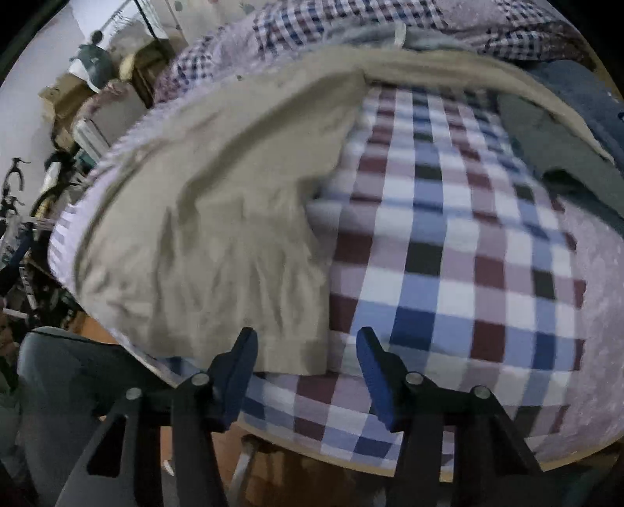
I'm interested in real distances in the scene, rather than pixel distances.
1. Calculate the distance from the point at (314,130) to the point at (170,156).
Approx. 24.3 centimetres.
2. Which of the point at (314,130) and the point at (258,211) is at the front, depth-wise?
The point at (258,211).
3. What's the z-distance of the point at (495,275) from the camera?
Approx. 12.3 centimetres.
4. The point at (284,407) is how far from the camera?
Approx. 14.9 centimetres.
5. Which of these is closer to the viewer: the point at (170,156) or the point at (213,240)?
The point at (213,240).
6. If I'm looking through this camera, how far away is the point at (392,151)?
Approx. 19.6 centimetres.
